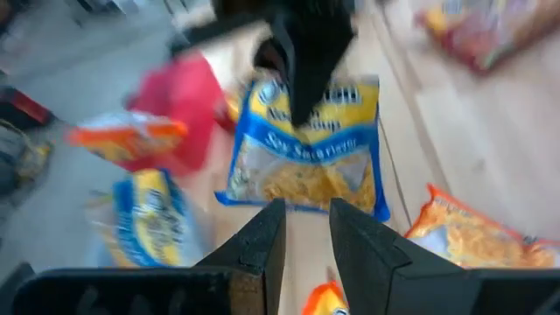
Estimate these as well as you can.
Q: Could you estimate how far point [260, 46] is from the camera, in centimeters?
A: roughly 28 centimeters
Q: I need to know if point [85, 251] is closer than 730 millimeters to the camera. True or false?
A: false
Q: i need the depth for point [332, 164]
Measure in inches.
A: roughly 9 inches
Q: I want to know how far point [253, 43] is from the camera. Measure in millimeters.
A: roughly 531 millimeters
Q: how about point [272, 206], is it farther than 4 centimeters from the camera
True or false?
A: true
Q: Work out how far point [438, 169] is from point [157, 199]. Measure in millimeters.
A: roughly 287 millimeters
